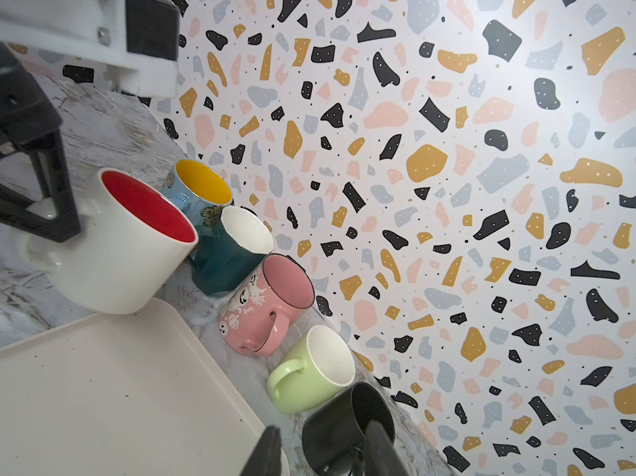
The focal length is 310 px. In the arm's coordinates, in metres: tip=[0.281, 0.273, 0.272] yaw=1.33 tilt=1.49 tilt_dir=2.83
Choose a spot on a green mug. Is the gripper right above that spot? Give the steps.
Green mug: at (313, 373)
Where the gripper would land: below the image
Error right in the image ≈ 0.122 m
Error up in the image ≈ 0.187 m
Image right, in the arm's axes = (cos(yaw), sin(yaw)) = (cos(1.33), sin(1.33)) = (0.238, 0.971)
Image up, in the arm's axes = (-sin(yaw), cos(yaw)) = (-0.971, 0.238)
Move = error right × image right + error up × image up = 0.122 × (0.238, 0.971) + 0.187 × (-0.971, 0.238) = (-0.153, 0.163) m
New position = tip + move = (0.281, 0.273) + (-0.153, 0.163) = (0.128, 0.436) m
Length of the move = √((-0.153)² + 0.163²) = 0.224 m
Lined up (within 0.02 m)? 0.224 ≥ 0.02, so no
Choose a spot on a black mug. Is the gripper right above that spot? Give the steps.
Black mug: at (335, 428)
Where the gripper would land: below the image
Error right in the image ≈ 0.182 m
Error up in the image ≈ 0.161 m
Image right, in the arm's axes = (cos(yaw), sin(yaw)) = (cos(1.33), sin(1.33)) = (0.238, 0.971)
Image up, in the arm's axes = (-sin(yaw), cos(yaw)) = (-0.971, 0.238)
Move = error right × image right + error up × image up = 0.182 × (0.238, 0.971) + 0.161 × (-0.971, 0.238) = (-0.113, 0.215) m
New position = tip + move = (0.281, 0.273) + (-0.113, 0.215) = (0.168, 0.488) m
Length of the move = √((-0.113)² + 0.215²) = 0.243 m
Lined up (within 0.02 m)? 0.243 ≥ 0.02, so no
